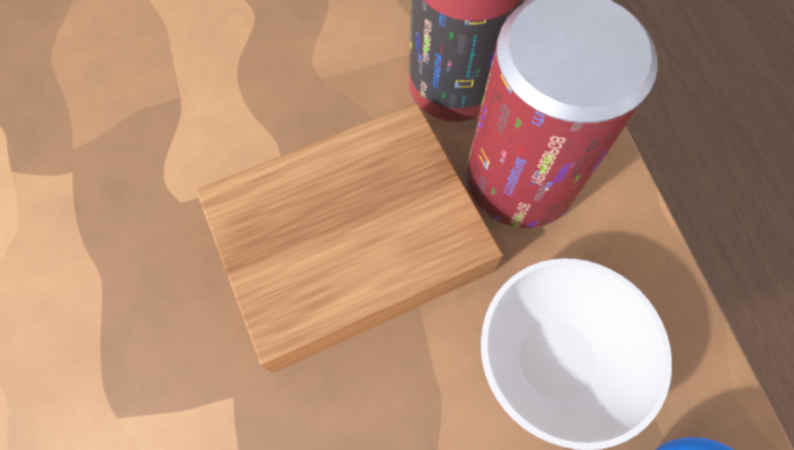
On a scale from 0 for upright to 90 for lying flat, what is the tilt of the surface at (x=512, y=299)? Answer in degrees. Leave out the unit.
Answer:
29
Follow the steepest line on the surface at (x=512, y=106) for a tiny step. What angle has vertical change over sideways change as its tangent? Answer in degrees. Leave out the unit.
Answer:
90
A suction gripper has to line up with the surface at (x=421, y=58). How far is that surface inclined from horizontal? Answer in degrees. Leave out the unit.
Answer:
90
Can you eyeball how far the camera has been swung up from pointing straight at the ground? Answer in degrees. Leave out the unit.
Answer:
22
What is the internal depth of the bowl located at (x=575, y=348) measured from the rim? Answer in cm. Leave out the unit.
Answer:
3.4
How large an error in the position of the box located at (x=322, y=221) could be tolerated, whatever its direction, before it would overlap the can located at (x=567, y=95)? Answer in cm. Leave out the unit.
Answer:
0.9
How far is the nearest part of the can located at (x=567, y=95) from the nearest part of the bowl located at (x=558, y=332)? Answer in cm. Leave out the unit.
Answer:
3.0
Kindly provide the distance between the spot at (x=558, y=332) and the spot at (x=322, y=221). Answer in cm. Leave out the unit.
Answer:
13.9
